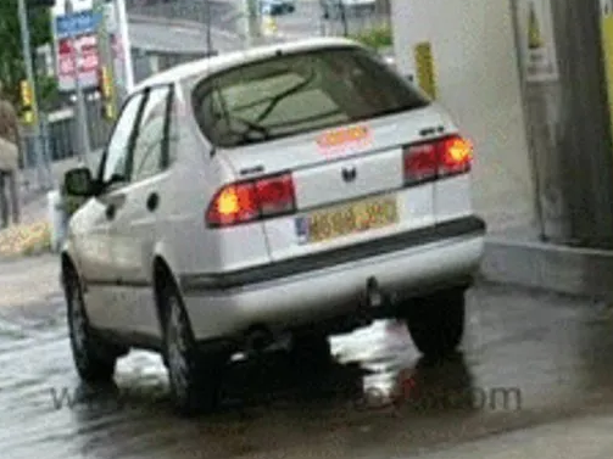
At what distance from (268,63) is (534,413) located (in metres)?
2.44

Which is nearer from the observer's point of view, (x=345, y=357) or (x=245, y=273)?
(x=245, y=273)

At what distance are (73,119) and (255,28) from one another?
7116mm

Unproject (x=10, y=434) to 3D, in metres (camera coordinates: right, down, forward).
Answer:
(-1.50, 1.04, 10.07)

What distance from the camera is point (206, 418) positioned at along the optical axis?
30.8 ft

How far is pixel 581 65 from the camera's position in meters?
10.9

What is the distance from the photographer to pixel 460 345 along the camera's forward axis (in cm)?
1008

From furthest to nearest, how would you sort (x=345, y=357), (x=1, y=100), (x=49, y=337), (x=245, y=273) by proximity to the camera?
(x=1, y=100)
(x=49, y=337)
(x=345, y=357)
(x=245, y=273)

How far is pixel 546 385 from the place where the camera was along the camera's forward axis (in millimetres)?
8430

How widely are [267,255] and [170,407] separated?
181 cm

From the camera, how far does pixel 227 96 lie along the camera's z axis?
9.37 m

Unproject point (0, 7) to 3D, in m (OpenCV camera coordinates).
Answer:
(-3.09, -2.24, 20.04)

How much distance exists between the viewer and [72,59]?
18.8 m

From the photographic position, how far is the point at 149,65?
1466 cm

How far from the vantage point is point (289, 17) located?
512 inches

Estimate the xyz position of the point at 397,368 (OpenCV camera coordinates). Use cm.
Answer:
(46, 69, 994)

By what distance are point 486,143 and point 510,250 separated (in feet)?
3.72

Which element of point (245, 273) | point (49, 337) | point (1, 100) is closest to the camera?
point (245, 273)

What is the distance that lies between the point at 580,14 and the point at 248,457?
148 inches

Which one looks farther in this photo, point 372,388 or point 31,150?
point 31,150

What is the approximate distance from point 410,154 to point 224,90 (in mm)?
1109

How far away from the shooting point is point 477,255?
901 centimetres
